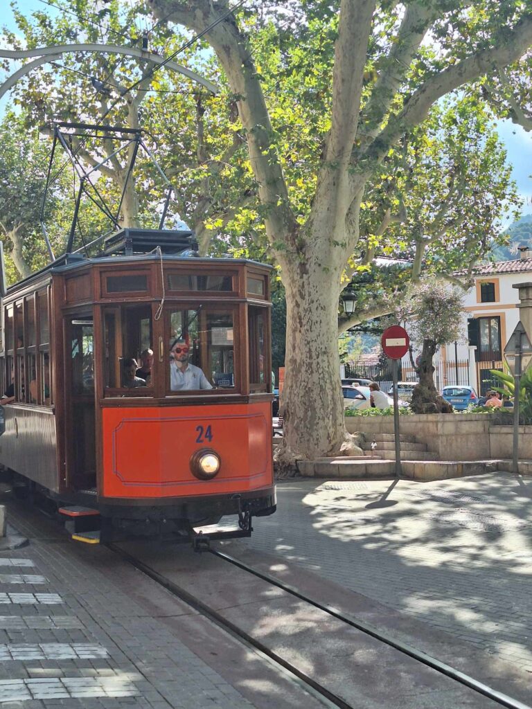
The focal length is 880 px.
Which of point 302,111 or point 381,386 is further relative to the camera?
point 381,386

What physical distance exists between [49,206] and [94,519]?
25667mm

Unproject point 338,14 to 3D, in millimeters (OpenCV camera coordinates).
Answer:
(1444, -6776, 17578)

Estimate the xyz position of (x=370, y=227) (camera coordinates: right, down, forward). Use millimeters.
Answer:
(2826, -3445, 23891)

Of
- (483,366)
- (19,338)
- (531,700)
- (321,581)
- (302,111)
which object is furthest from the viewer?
(483,366)

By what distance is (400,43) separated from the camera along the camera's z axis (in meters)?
14.6

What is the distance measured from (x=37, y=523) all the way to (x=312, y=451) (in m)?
5.90

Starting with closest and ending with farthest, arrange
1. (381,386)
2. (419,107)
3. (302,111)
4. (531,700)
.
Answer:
(531,700)
(419,107)
(302,111)
(381,386)

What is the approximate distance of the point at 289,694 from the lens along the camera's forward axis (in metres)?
5.22

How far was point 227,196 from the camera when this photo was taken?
20328 millimetres

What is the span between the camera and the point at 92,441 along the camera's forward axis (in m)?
9.11

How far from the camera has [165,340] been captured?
825 centimetres

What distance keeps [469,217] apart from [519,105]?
35.0 feet

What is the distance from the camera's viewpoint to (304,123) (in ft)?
64.7

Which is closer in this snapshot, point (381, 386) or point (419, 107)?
point (419, 107)

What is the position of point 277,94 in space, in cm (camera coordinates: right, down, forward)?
(27, -623, 2112)

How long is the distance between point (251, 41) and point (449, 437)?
8.31 meters

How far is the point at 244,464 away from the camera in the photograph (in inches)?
335

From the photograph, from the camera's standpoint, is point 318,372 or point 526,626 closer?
point 526,626

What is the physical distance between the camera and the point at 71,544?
388 inches

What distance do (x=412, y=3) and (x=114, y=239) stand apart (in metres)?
7.76

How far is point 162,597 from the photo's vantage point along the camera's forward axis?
7.57 metres

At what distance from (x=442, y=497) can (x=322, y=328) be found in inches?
180
